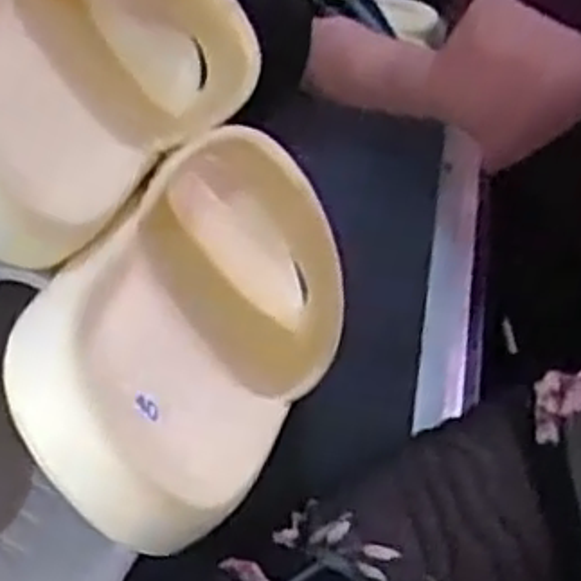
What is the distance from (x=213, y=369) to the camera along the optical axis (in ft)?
1.214

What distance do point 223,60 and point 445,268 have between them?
7.12 inches

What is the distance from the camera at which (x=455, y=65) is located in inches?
30.52

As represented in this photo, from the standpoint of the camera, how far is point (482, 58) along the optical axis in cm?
77.0

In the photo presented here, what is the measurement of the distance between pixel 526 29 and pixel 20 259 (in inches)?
21.16

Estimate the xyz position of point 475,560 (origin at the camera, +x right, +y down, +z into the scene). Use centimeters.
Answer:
(5.7, 8.4, 33.7)

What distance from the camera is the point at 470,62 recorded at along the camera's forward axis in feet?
2.538

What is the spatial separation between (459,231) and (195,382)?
0.250m

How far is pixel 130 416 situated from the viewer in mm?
298

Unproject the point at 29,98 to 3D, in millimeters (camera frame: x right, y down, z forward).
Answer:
(-86, -63, 343)

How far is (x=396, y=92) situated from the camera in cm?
78.2

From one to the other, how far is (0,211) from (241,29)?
0.521ft

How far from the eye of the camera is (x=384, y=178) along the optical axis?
0.606 metres

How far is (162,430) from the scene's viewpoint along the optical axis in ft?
1.017

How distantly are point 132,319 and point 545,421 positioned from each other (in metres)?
0.136

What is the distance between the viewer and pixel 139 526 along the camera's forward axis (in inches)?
10.90

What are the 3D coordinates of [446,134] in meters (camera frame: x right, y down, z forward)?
(0.091, -0.092, 0.648)
